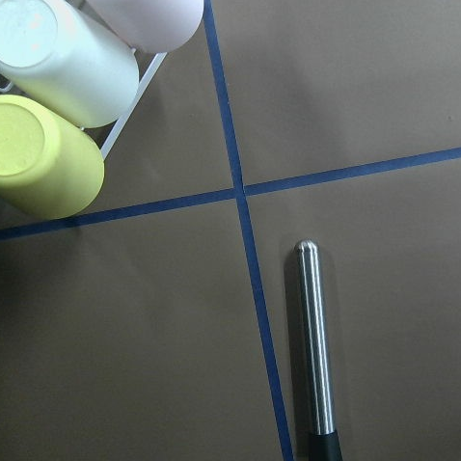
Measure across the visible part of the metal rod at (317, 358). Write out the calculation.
Real span: about 17.3 cm
Opposite edges: (306, 240), (324, 434)
Apparent span = sqrt((324 - 306)^2 + (434 - 240)^2) = 195 px
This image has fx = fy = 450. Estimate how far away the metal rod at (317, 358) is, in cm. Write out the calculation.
Distance from the camera = focal length * real span / apparent span = 450 * 17.3 / 195 = 39.9 cm
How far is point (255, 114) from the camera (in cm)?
41.6
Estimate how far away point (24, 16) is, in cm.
25.7
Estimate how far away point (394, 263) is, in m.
0.418
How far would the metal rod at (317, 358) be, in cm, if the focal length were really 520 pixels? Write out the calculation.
Distance from the camera = focal length * real span / apparent span = 520 * 17.3 / 195 = 46.1 cm
